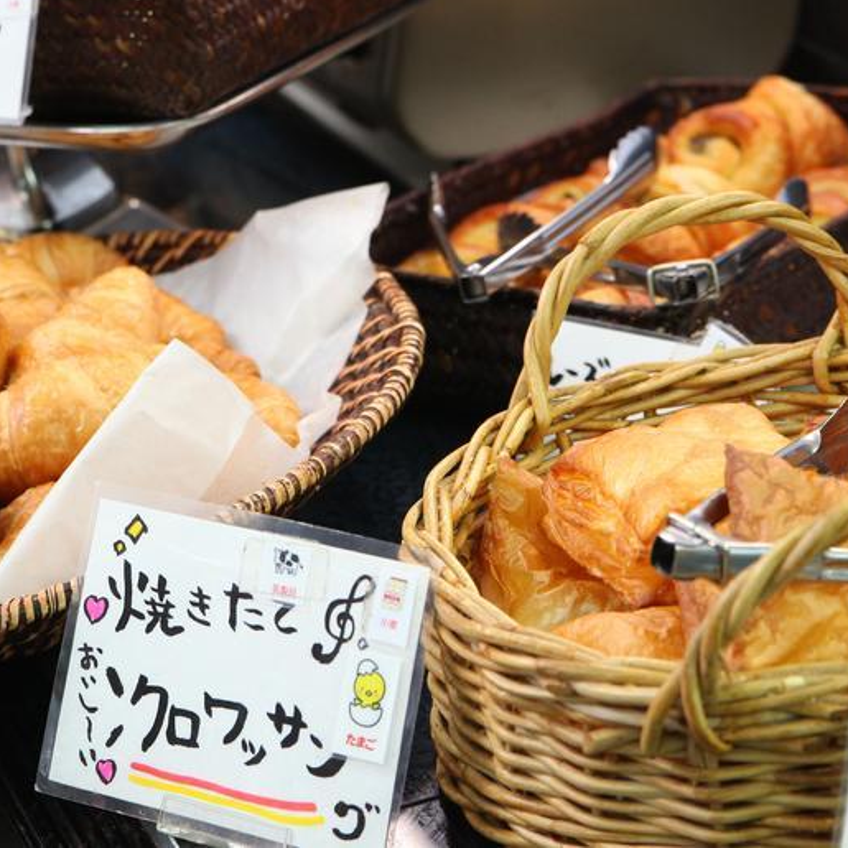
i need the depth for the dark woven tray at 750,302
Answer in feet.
4.5

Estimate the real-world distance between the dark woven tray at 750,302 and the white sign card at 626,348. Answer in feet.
0.3

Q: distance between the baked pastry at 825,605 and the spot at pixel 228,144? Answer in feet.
3.4

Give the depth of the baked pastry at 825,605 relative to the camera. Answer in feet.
3.1

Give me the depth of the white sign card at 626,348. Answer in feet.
4.3

